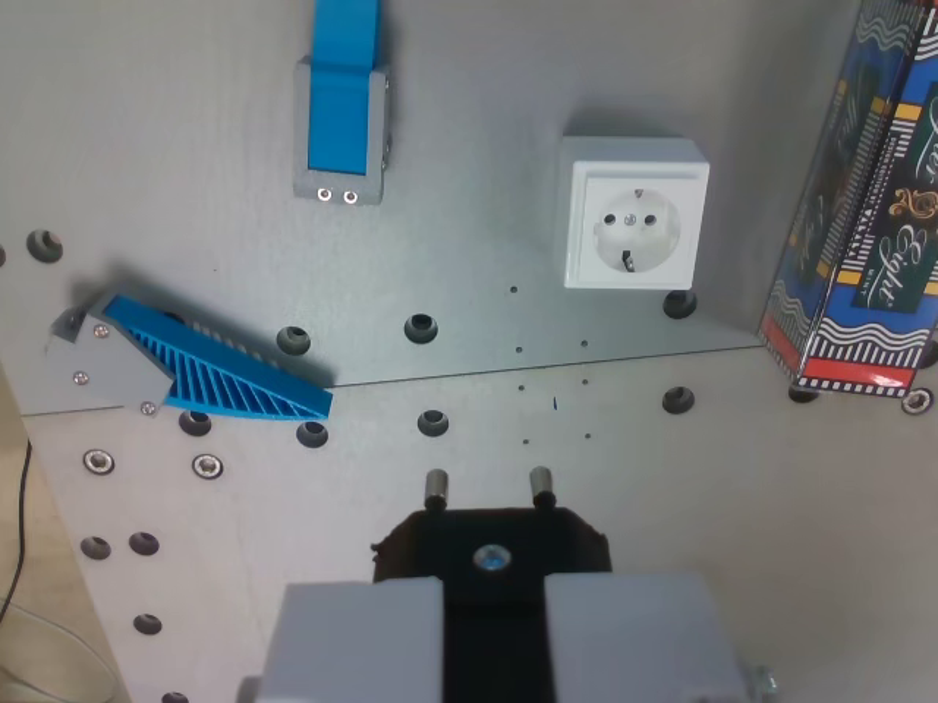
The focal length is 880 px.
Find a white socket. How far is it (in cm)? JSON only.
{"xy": [635, 214], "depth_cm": 41.9}
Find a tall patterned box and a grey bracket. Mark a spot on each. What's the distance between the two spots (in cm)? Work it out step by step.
Tall patterned box: pixel (868, 220), depth ≈ 39.3 cm
Grey bracket: pixel (337, 185), depth ≈ 40.6 cm
Gap in the image plane ≈ 23.8 cm
Depth gap = 40.6 − 39.3 = 1.3 cm
Distance = √(gap in the image plane² + depth gap²) = √(23.8² + 1.3²) = 23.8 cm
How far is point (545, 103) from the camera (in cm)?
42.8
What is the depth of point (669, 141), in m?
0.430
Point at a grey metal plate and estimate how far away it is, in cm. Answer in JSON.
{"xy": [484, 176], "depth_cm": 44.5}
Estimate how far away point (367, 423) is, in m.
0.510
